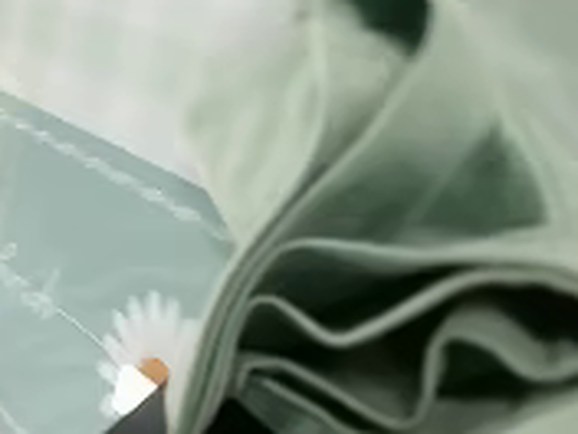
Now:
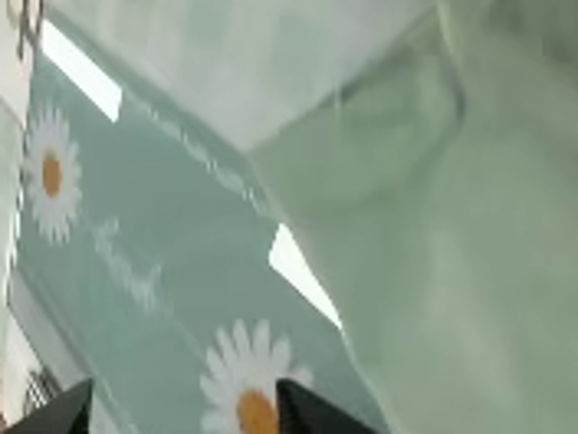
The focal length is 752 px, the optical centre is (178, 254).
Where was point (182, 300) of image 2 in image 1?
[81, 293]
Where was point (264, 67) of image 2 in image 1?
[152, 76]
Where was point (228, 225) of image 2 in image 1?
[124, 212]
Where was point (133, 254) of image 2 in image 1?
[31, 268]
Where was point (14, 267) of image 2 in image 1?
out of view
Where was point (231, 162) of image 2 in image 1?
[126, 159]
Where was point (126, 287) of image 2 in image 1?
[24, 301]
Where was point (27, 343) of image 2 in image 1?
out of view
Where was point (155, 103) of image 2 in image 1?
[55, 129]
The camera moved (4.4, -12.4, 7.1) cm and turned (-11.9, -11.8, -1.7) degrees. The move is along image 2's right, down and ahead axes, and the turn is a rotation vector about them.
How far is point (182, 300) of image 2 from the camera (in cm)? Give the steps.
In image 1: (81, 293)
Lens distortion: small
With the camera's turn undone = (81, 293) rotated by (11.9, 11.8, 1.7) degrees = (238, 135)
Parallax in y = 135 - 300 = -165 px
Pixels from centre = 135 - 254 = -119 px
Depth = (focal length * move down - pixels from centre * move ahead) / parallax = (752 * (-12.4) - (-119) * 7.1) / (-165) = (-9324.8 - (-844.9)) / (-165) = -8479.9 / (-165) = 51.4 cm
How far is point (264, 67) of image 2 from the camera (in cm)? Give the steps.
In image 1: (152, 76)
Lens distortion: small
With the camera's turn undone = (152, 76) rotated by (11.9, 11.8, 1.7) degrees = (321, -103)
Parallax in y = -103 - 67 = -170 px
Pixels from centre = -103 - 254 = -357 px
Depth = (focal length * move down - pixels from centre * move ahead) / parallax = (752 * (-12.4) - (-357) * 7.1) / (-170) = (-9324.8 - (-2534.7)) / (-170) = -6790.1 / (-170) = 39.9 cm
